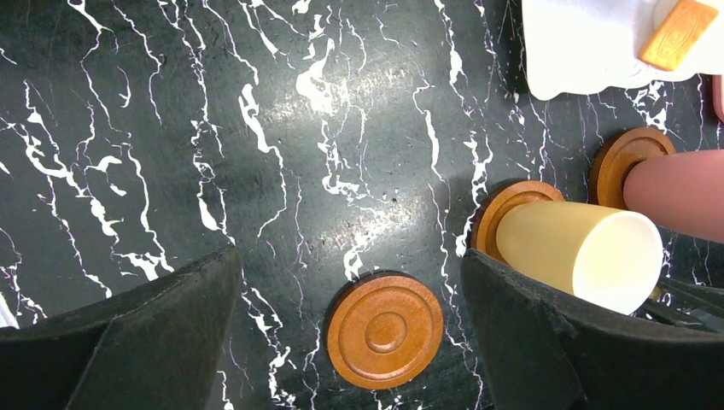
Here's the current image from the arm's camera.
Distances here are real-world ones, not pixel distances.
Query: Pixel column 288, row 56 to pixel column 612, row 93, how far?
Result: about 322mm
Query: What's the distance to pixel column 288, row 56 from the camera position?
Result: about 283mm
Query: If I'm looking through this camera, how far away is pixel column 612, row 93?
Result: about 368mm
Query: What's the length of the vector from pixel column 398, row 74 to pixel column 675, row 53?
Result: about 274mm
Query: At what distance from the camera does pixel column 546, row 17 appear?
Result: about 331mm
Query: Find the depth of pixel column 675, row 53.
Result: about 346mm
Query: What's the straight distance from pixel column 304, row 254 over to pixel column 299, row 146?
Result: about 90mm
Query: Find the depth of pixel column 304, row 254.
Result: about 312mm
